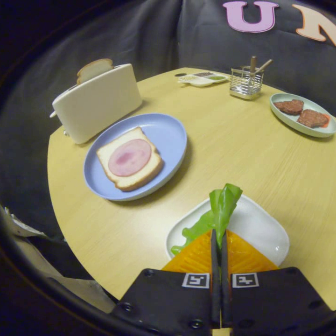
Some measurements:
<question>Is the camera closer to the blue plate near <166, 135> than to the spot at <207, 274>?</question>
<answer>Nope</answer>
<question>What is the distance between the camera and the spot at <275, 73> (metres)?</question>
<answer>0.412m</answer>
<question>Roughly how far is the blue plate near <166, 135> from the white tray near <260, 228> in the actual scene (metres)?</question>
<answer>0.245m</answer>
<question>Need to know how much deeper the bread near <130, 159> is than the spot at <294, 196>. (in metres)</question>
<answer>0.087m</answer>
